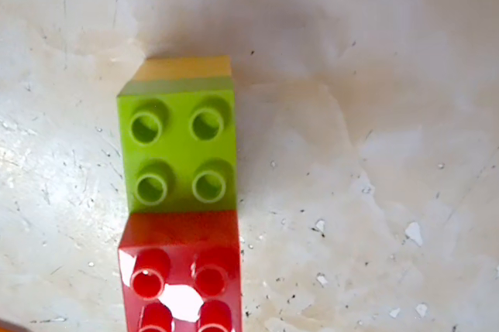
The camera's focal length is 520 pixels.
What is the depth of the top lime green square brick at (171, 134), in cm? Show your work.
Physical size ~ 3.1 cm
Edges: (121, 137), (234, 132)
Apparent size = sqrt((234 - 121)**2 + (137 - 132)**2) = 113 px
Distance = focal length * physical size / apparent size = 520 * 3.1 / 113 = 14.3 cm
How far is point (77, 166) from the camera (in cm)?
20.8
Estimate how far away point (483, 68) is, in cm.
19.0
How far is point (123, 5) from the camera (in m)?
0.185
